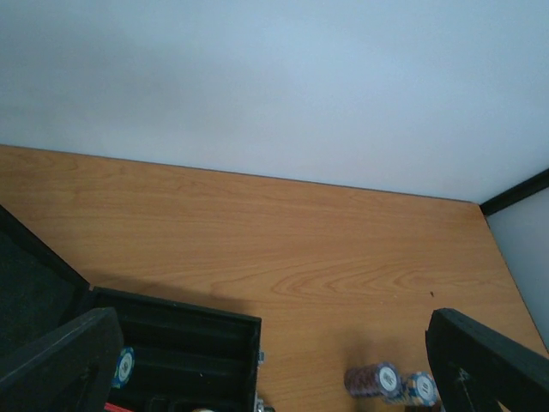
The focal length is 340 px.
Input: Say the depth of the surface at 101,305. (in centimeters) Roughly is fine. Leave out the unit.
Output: 37
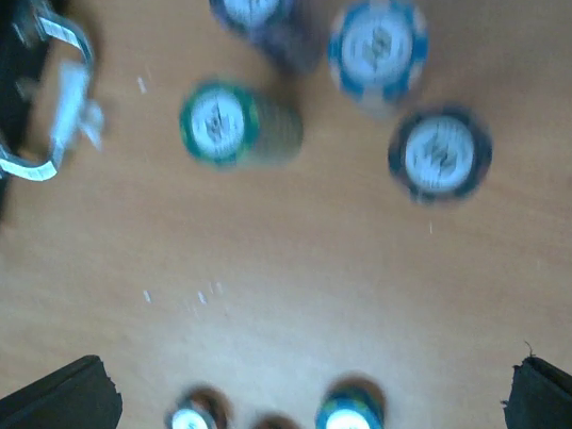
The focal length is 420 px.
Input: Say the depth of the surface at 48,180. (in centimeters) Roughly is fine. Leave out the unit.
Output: 31
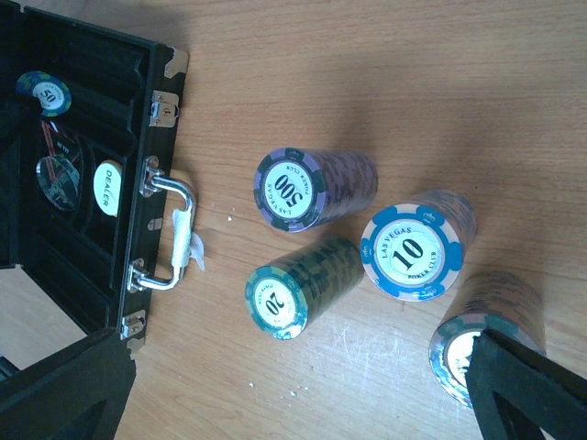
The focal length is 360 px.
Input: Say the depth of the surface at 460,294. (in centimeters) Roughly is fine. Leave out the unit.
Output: 17
